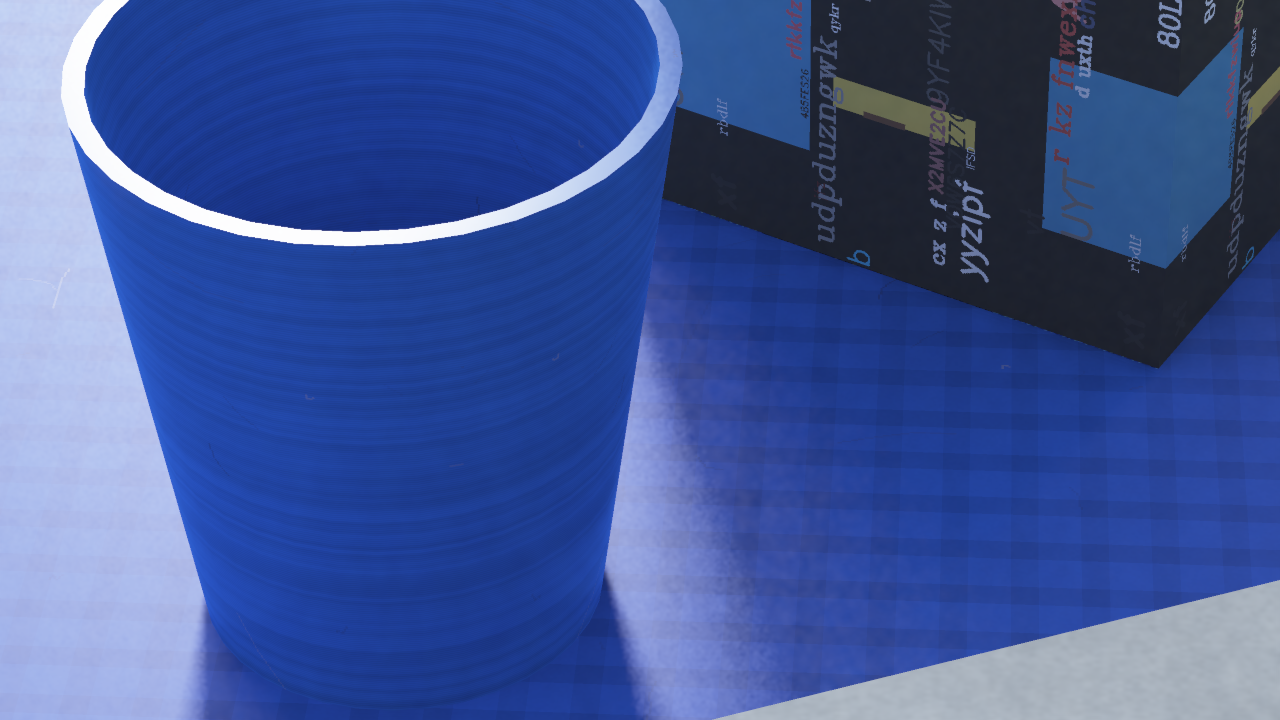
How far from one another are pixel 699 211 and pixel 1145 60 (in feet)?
0.311

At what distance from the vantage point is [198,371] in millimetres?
570

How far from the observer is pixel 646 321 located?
2.227ft

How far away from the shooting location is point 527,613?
0.602 metres

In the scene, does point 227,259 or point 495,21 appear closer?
point 227,259

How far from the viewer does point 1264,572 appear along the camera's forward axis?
2.059 feet

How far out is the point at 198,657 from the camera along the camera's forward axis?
2.022 feet

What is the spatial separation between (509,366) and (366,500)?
0.029m

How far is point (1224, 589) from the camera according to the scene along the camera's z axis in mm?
625

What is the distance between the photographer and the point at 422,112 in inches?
24.45

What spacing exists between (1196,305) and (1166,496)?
42 millimetres

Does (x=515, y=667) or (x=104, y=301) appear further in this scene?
(x=104, y=301)

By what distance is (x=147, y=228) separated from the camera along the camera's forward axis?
0.556 metres

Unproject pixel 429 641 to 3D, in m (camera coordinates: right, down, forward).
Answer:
(-0.029, 0.039, 0.597)

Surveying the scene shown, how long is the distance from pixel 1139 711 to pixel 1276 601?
0.016 m

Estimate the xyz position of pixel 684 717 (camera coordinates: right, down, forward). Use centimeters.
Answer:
(0.6, 5.0, 60.4)

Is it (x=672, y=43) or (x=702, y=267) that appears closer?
(x=672, y=43)
